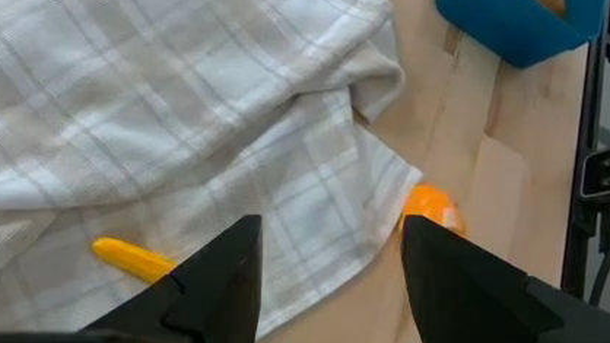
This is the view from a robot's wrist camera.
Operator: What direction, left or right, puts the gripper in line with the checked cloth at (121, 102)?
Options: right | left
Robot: left
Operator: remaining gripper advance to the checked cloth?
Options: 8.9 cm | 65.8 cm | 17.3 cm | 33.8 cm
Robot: 17.3 cm
